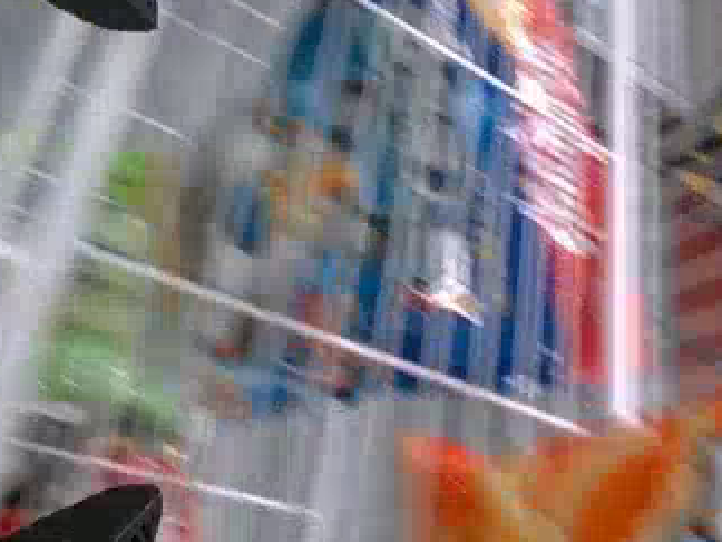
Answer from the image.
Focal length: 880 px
Q1. Please tell me whether pixel [580, 130] or pixel [103, 170] is farther from the camera.
A1. My answer is pixel [580, 130].

Q2. Compute the depth of pixel [560, 498] in camera coordinates.
A2. Pixel [560, 498] sits about 10.7 inches away.

Q3. how far away is pixel [417, 76] from pixel [562, 391]
A3. About 7.1 inches.

Q4. Which lies at a shorter distance from the camera: pixel [687, 76] or pixel [453, 41]?
A4. Pixel [453, 41].

Q5. What's the depth of pixel [417, 76] in this frame?
A5. Somewhere near 18.3 inches.

Q6. Where along the depth axis is pixel [562, 391], counting from the camera?
A6. Its depth is about 16.4 inches.

